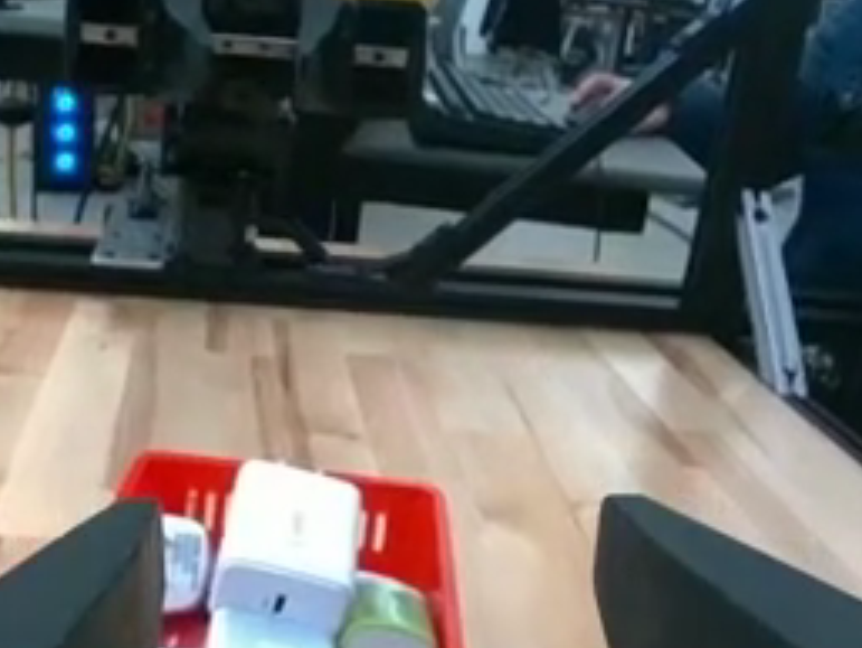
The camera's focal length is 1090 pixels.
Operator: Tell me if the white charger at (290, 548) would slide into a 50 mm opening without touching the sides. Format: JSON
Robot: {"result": true}
